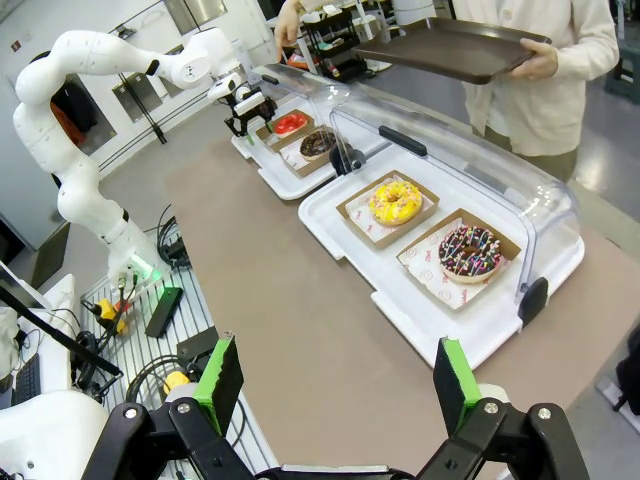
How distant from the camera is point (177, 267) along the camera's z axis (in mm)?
1001

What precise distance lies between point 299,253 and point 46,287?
3.334 m

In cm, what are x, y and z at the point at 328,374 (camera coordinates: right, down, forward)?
(1.1, 17.9, 49.2)

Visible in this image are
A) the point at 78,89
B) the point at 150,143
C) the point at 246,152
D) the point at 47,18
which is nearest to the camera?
the point at 246,152

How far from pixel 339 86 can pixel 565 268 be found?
522 millimetres

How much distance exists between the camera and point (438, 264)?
1.709 feet

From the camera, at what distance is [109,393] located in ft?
2.545

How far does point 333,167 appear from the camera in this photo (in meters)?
0.738

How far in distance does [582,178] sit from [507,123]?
4.393ft

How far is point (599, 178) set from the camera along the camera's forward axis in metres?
1.544

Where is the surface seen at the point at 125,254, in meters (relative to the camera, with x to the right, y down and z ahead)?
(-0.569, 0.020, 0.954)

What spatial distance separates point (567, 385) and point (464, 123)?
210.2 centimetres

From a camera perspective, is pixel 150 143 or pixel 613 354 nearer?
pixel 613 354

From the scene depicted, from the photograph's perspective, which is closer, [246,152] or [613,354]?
[613,354]

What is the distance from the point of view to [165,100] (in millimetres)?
3695

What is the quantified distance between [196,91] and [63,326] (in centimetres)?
360.9

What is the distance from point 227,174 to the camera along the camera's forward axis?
3.147 ft

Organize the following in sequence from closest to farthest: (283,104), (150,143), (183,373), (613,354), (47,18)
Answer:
(613,354)
(183,373)
(283,104)
(47,18)
(150,143)

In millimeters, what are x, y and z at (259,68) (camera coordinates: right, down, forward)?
(-167, -488, 898)

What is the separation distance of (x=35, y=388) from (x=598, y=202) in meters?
2.459

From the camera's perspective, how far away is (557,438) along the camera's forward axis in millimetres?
72

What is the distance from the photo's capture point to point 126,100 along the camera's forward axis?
11.430 ft

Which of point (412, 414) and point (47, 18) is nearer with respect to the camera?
point (412, 414)
